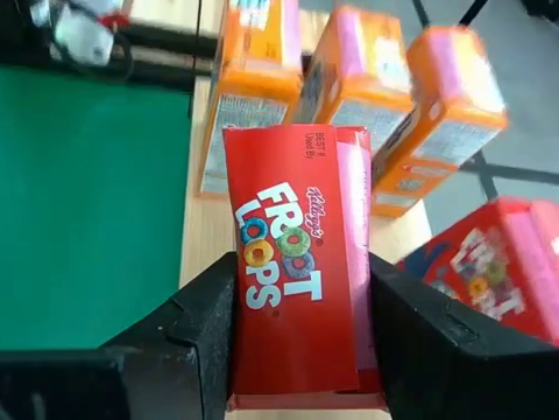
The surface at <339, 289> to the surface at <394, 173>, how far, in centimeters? 18.4 cm
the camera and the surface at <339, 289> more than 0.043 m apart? Yep
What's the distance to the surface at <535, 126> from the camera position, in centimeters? 198.3 cm
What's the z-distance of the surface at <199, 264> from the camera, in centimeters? 25.0 cm
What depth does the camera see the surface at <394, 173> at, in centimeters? 25.3 cm
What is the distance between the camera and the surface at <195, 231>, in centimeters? 26.1 cm
